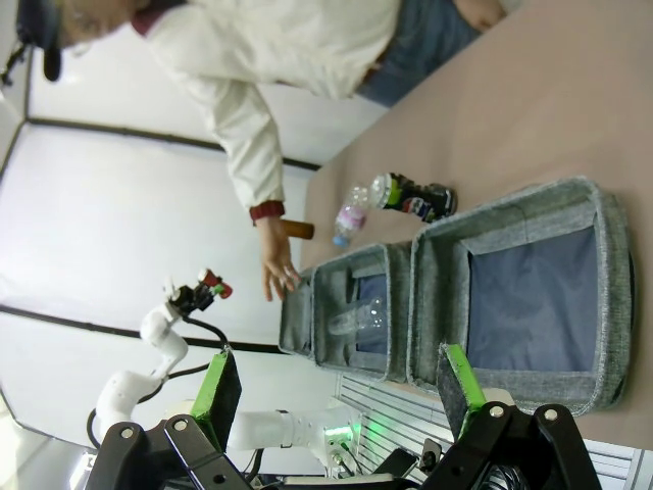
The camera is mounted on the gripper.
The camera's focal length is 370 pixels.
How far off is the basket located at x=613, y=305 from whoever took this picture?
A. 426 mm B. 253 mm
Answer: B.
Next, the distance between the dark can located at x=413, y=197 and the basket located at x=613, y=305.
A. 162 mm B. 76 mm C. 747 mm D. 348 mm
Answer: D.
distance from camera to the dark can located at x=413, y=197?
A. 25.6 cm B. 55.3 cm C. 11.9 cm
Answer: B.
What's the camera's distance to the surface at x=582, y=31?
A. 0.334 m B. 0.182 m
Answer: A.
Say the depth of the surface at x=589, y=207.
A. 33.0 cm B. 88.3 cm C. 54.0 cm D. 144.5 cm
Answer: A.
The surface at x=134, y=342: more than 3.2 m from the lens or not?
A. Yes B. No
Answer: B.
